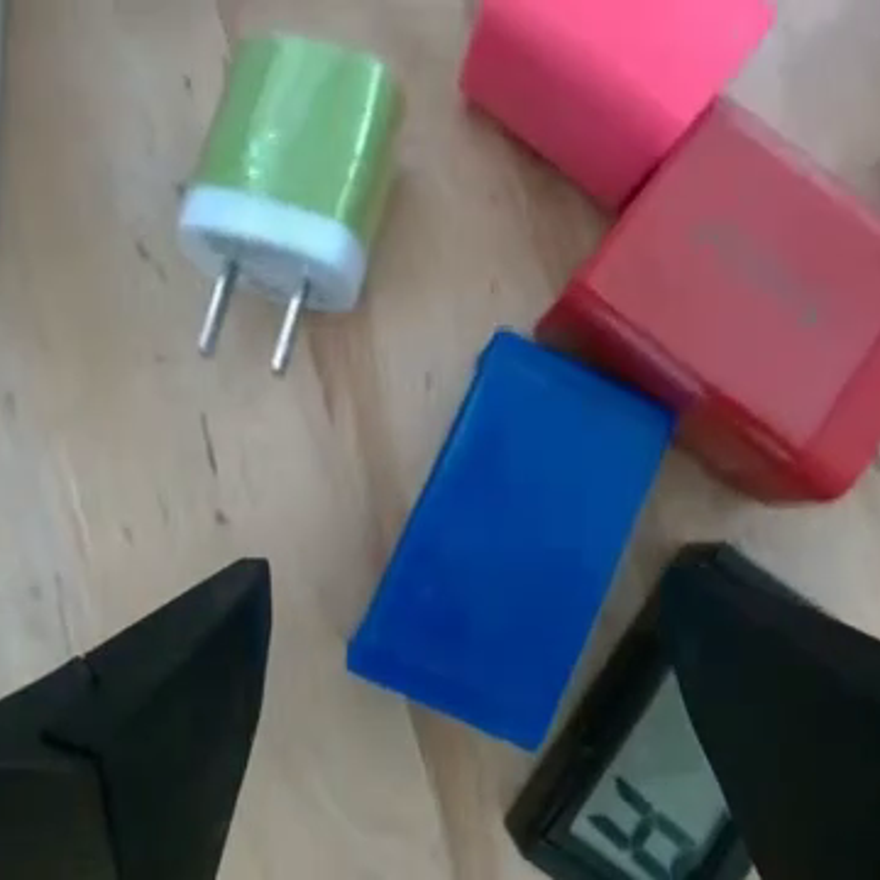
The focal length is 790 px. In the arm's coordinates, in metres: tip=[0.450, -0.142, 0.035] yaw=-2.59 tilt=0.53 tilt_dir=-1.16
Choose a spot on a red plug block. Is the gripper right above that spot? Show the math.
Red plug block: pixel (766, 292)
Going straight down, the gripper lands at: (444, 586)
Error right in the image ~ 0.050 m
Error up in the image ~ 0.047 m
Image right, in the arm's axes = (cos(yaw), sin(yaw)) = (cos(-2.59), sin(-2.59)) = (-0.852, -0.524)
Image up, in the arm's axes = (-sin(yaw), cos(yaw)) = (0.524, -0.852)
Move = error right * image right + error up * image up = 0.050 * (-0.852, -0.524) + 0.047 * (0.524, -0.852) = (-0.018, -0.066) m
Target = tip + move = (0.450, -0.142) + (-0.018, -0.066) = (0.432, -0.208) m
Distance to move = sqrt((-0.018)**2 + (-0.066)**2) = 0.068 m
Lined up (within 0.02 m)? 0.068 >= 0.02, so no
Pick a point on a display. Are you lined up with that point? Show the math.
Display: pixel (631, 820)
Going straight down, the gripper lands at: (444, 586)
Error right in the image ~ 0.031 m
Error up in the image ~ -0.037 m
Image right, in the arm's axes = (cos(yaw), sin(yaw)) = (cos(-2.59), sin(-2.59)) = (-0.852, -0.524)
Image up, in the arm's axes = (-sin(yaw), cos(yaw)) = (0.524, -0.852)
Move = error right * image right + error up * image up = 0.031 * (-0.852, -0.524) + (-0.037) * (0.524, -0.852) = (-0.046, 0.015) m
Target = tip + move = (0.450, -0.142) + (-0.046, 0.015) = (0.404, -0.127) m
Distance to move = sqrt((-0.046)**2 + 0.015**2) = 0.048 m
Lined up (within 0.02 m)? 0.048 >= 0.02, so no
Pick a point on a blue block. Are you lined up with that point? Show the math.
Blue block: pixel (507, 539)
Going straight down, the gripper lands at: (444, 586)
Error right in the image ~ 0.011 m
Error up in the image ~ 0.008 m
Image right, in the arm's axes = (cos(yaw), sin(yaw)) = (cos(-2.59), sin(-2.59)) = (-0.852, -0.524)
Image up, in the arm's axes = (-sin(yaw), cos(yaw)) = (0.524, -0.852)
Move = error right * image right + error up * image up = 0.011 * (-0.852, -0.524) + 0.008 * (0.524, -0.852) = (-0.005, -0.013) m
Target = tip + move = (0.450, -0.142) + (-0.005, -0.013) = (0.445, -0.155) m
Distance to move = sqrt((-0.005)**2 + (-0.013)**2) = 0.014 m
Lined up (within 0.02 m)? 0.014 < 0.02, so yes
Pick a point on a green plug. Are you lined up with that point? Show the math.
Green plug: pixel (297, 167)
Going straight down, the gripper lands at: (444, 586)
Error right in the image ~ -0.025 m
Error up in the image ~ 0.063 m
Image right, in the arm's axes = (cos(yaw), sin(yaw)) = (cos(-2.59), sin(-2.59)) = (-0.852, -0.524)
Image up, in the arm's axes = (-sin(yaw), cos(yaw)) = (0.524, -0.852)
Move = error right * image right + error up * image up = -0.025 * (-0.852, -0.524) + 0.063 * (0.524, -0.852) = (0.054, -0.041) m
Target = tip + move = (0.450, -0.142) + (0.054, -0.041) = (0.504, -0.183) m
Distance to move = sqrt(0.054**2 + (-0.041)**2) = 0.068 m
Lined up (within 0.02 m)? 0.068 >= 0.02, so no
